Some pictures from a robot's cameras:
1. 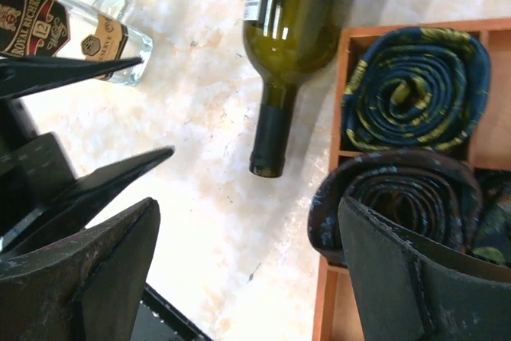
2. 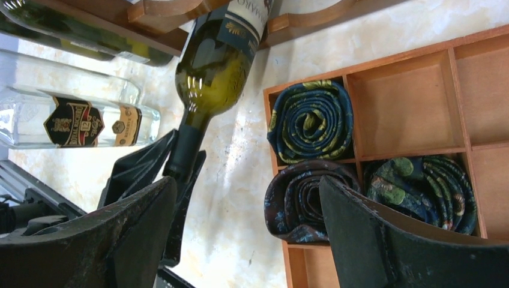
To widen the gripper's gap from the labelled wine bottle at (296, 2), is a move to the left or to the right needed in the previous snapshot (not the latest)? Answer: left
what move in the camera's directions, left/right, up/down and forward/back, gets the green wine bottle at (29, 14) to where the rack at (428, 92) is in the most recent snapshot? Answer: right 16 in, down 3 in, back 1 in
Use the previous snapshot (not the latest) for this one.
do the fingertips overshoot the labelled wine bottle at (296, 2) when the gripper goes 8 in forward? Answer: yes
